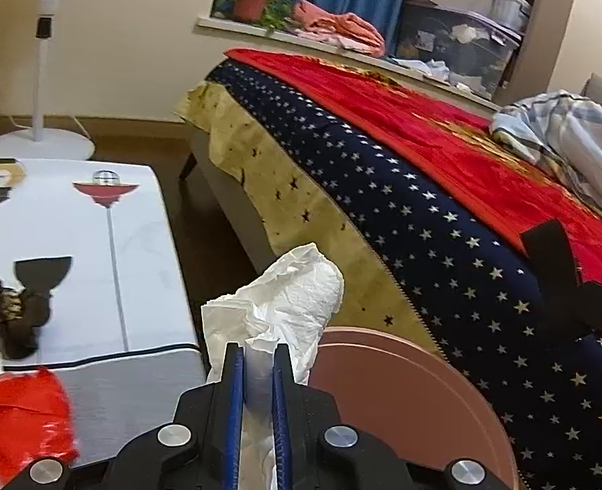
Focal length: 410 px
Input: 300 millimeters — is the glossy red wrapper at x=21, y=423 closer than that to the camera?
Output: yes
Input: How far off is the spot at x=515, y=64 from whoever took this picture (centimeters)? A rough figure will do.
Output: 211 centimeters
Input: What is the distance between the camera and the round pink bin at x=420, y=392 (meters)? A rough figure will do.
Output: 0.37 meters
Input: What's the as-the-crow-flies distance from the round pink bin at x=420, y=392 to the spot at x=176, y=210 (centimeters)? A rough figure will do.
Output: 96 centimeters
